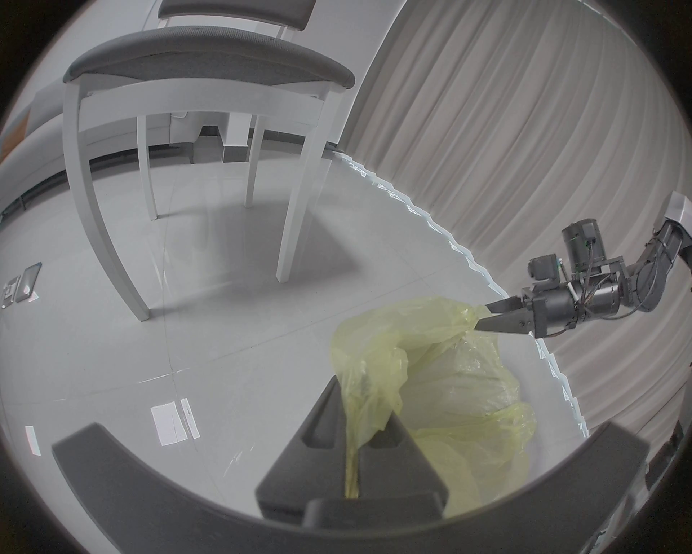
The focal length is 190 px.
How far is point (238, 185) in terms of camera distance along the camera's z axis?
694 millimetres

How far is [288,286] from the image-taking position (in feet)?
1.513

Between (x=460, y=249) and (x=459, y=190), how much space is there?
1.307ft

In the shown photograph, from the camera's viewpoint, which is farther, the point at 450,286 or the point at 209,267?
the point at 450,286

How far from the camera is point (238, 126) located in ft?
2.356

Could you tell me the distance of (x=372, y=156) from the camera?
149.4 cm

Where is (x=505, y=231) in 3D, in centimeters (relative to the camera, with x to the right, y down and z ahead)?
(95.3, -27.8, 89.4)

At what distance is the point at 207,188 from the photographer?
1.980ft

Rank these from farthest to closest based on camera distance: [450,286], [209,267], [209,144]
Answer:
[209,144] → [450,286] → [209,267]

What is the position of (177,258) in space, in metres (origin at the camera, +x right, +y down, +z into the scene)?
(-0.435, -0.051, 0.375)

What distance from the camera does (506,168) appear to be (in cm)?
81.5

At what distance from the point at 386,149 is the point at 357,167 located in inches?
13.67

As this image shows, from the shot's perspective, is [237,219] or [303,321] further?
[237,219]

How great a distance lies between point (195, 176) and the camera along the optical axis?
62.7cm

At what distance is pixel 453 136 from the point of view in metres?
0.980

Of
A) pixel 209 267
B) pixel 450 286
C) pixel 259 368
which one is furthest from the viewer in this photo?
pixel 450 286

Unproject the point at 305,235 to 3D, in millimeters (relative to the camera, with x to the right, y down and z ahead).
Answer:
(-143, -147, 628)

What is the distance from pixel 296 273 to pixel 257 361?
0.831ft

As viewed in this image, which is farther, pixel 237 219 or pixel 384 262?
pixel 384 262

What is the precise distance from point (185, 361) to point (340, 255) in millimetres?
512

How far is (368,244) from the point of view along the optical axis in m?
0.738

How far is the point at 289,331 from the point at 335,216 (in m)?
0.562

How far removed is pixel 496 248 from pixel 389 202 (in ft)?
2.552
